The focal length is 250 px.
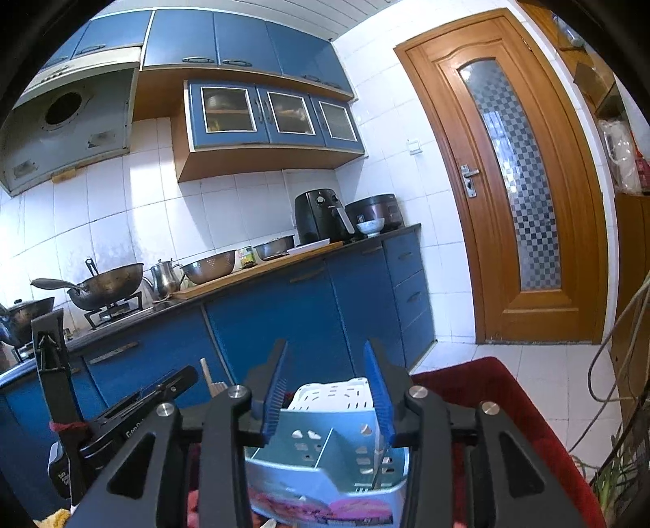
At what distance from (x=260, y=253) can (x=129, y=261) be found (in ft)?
2.04

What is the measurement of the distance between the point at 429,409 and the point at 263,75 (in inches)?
54.79

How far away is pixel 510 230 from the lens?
3.335 feet

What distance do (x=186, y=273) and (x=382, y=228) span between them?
948 millimetres

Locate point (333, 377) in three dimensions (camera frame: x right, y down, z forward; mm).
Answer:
(28, 364, 911)

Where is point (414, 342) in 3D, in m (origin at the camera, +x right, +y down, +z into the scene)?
(0.506, 0.344, 1.336)

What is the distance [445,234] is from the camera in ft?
4.29

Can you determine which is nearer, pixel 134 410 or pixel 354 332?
pixel 134 410

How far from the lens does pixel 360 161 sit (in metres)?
1.54

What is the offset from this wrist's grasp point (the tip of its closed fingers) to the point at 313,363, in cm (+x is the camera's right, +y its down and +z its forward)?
(-4.4, 25.2, 72.3)

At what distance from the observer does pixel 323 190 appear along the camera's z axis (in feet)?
3.90

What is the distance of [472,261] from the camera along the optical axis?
48.05 inches

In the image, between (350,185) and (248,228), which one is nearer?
(248,228)

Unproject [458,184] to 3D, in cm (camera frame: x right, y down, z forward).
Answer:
(71.7, -52.9, 114.1)

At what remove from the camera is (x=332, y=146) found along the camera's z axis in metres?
1.26

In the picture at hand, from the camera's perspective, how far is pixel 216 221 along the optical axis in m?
1.13

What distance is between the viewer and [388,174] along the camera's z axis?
4.693 ft

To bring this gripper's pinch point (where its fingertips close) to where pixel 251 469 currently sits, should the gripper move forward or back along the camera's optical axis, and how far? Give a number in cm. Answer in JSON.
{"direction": "forward", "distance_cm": 2.1}

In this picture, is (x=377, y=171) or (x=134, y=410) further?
(x=377, y=171)

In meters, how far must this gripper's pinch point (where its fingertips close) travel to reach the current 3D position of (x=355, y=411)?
0.09

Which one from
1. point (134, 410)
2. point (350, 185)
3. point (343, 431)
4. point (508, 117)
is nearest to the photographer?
point (134, 410)

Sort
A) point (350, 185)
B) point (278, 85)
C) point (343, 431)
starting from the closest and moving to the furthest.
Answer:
point (343, 431) → point (278, 85) → point (350, 185)

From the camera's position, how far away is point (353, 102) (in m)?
1.39

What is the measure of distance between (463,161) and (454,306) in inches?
33.66

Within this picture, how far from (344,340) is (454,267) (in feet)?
2.73

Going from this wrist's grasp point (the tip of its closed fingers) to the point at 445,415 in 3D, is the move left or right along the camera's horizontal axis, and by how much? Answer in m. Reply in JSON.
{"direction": "right", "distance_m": 0.037}

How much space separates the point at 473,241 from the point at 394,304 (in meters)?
0.57
